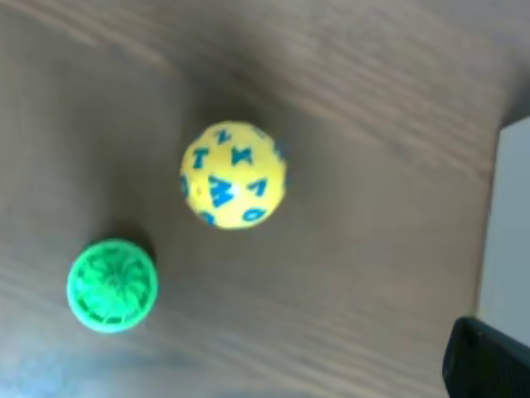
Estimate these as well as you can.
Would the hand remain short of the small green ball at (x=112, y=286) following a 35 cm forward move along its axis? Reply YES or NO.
NO
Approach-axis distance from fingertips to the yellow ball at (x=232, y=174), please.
It's 16.6 cm.
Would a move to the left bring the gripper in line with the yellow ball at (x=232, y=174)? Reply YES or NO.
NO
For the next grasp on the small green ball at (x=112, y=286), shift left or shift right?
Looks like left.
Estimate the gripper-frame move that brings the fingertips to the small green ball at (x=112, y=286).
Go 5.6 cm to the left, 10.3 cm down and 14.4 cm forward.
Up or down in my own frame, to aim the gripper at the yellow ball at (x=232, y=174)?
In the end effector's frame, pointing straight at the yellow ball at (x=232, y=174) requires the gripper to move down.
